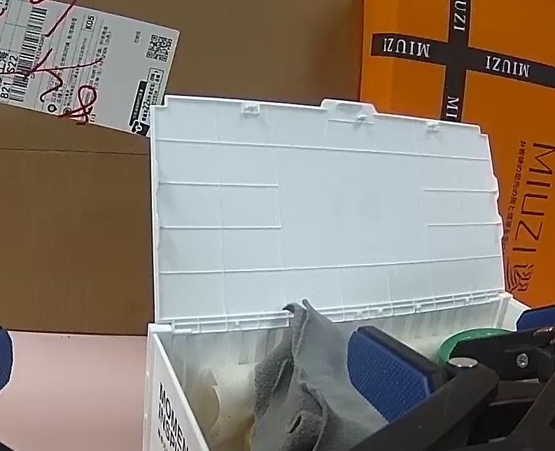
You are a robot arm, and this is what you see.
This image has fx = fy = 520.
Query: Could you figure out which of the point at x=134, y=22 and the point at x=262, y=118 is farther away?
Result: point at x=134, y=22
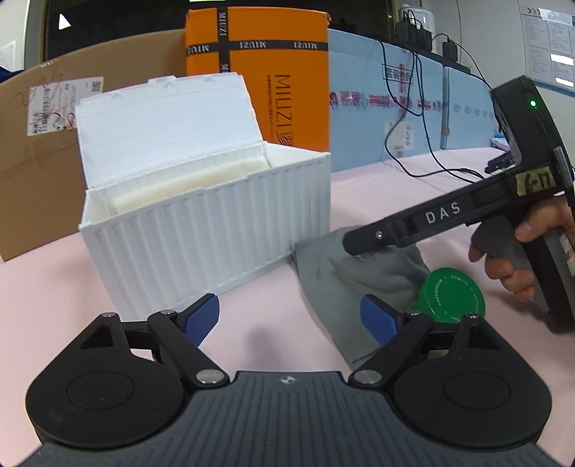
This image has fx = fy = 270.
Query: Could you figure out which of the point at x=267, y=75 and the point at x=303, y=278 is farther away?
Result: point at x=267, y=75
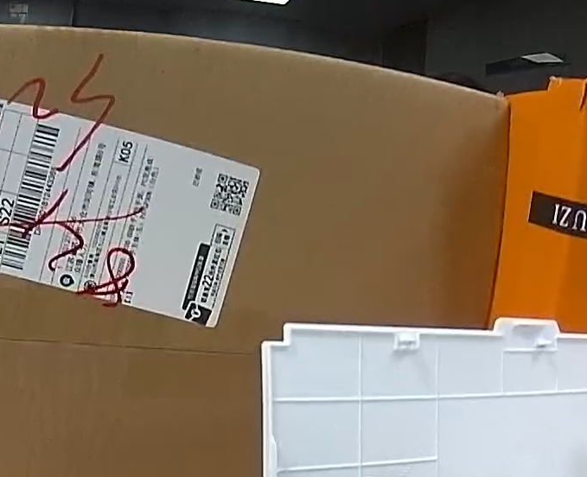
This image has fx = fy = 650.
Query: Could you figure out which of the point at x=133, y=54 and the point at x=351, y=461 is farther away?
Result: point at x=133, y=54
